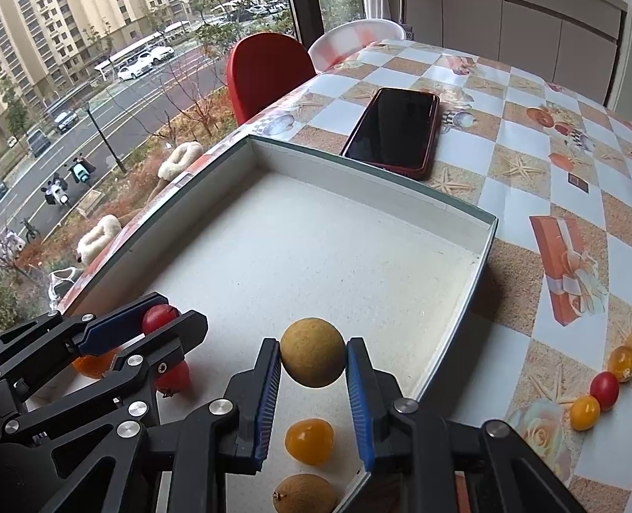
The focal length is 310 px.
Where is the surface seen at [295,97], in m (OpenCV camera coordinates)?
(-0.025, -0.201, 0.354)

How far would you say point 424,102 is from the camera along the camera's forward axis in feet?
1.000

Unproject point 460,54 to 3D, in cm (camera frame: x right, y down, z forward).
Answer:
(26.3, -37.2, 43.3)

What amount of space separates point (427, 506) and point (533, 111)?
1.453 feet

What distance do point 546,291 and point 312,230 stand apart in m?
0.170

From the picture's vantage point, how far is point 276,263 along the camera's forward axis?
20.6cm

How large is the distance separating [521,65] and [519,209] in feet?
4.727

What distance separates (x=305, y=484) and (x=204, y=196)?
0.715ft

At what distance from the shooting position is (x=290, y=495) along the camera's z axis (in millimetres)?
101

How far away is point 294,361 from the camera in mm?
108

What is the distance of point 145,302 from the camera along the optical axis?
149 millimetres

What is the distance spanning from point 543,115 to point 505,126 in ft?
0.306

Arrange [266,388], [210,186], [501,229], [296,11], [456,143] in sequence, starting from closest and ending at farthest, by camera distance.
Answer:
[266,388] < [501,229] < [210,186] < [456,143] < [296,11]

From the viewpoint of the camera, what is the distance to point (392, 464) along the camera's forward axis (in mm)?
63

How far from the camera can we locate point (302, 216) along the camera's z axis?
22.9cm

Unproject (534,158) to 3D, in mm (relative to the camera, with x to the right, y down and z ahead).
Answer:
(218, -101, 243)

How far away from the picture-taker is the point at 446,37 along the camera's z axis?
1.140m

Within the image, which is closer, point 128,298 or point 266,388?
point 266,388

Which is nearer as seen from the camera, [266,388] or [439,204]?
[266,388]

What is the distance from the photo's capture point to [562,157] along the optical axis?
24.2 centimetres

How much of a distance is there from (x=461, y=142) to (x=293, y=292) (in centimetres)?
22.2

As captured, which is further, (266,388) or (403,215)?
(403,215)

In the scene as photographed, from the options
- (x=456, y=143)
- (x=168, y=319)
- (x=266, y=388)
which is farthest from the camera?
(x=456, y=143)
